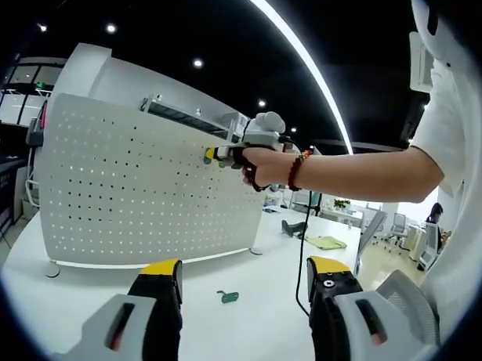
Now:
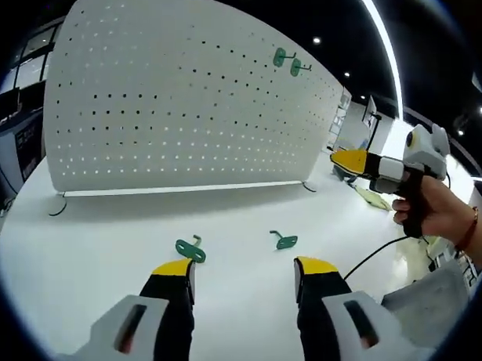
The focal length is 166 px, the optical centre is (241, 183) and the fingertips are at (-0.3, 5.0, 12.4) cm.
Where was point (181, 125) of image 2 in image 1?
[142, 210]
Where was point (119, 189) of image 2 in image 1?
[98, 264]
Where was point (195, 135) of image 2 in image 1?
[152, 216]
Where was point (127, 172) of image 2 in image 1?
[104, 248]
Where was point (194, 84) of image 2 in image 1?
[149, 179]
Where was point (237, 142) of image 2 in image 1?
[185, 220]
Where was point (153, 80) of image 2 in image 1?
[120, 173]
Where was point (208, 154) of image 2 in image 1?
[164, 230]
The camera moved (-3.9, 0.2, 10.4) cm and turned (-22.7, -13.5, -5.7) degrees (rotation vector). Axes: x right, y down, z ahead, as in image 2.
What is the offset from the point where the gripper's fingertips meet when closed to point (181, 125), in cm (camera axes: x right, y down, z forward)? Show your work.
Match in image 1: (142, 210)
Lens distortion: too large to triangulate
Depth: about 25.2 cm
Right of the camera: about -10.0 cm
Down from the camera: about -9.6 cm
From the fingertips = (right, down, depth) - fingertips = (-10.0, -9.6, 25.2) - (-0.3, 5.0, 12.4) = (-9.7, -14.6, 12.8) cm
Would the fingertips close on that exact spot? no
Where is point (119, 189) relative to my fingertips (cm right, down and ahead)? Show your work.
Match in image 1: (98, 264)
Lens distortion: too large to triangulate
Depth: about 24.7 cm
Right of the camera: about -22.6 cm
Down from the camera: about 1.1 cm
From the fingertips = (right, down, depth) - fingertips = (-22.6, 1.1, 24.7) - (-0.3, 5.0, 12.4) = (-22.3, -3.9, 12.3) cm
Would the fingertips close on that exact spot? no
